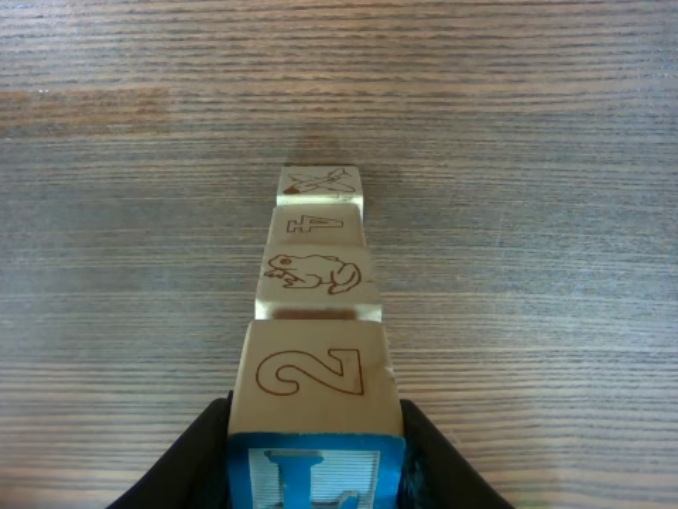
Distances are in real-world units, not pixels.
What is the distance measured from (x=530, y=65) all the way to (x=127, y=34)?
0.144 metres

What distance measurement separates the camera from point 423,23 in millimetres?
159

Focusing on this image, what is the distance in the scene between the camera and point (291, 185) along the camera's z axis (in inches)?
6.42

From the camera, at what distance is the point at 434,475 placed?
65 millimetres

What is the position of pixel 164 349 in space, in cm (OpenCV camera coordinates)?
(-9.0, 4.9, 23.1)

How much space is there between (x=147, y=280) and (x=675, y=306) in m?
0.252

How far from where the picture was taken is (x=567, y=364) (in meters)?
0.245

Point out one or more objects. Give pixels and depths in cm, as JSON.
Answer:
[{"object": "top cube", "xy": [318, 480], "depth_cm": 7.9}, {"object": "tower", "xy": [318, 276], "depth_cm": 11.3}]

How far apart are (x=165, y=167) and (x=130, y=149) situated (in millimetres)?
15

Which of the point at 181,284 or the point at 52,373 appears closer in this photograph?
the point at 181,284

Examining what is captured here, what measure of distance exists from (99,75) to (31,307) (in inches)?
4.84

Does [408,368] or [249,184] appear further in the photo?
[408,368]

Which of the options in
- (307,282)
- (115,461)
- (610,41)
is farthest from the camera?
(115,461)

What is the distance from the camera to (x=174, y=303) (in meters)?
0.216

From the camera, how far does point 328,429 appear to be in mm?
75

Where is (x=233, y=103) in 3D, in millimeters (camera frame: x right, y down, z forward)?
(-40, -56, 170)

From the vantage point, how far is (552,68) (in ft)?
0.552

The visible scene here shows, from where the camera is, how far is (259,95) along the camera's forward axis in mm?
169
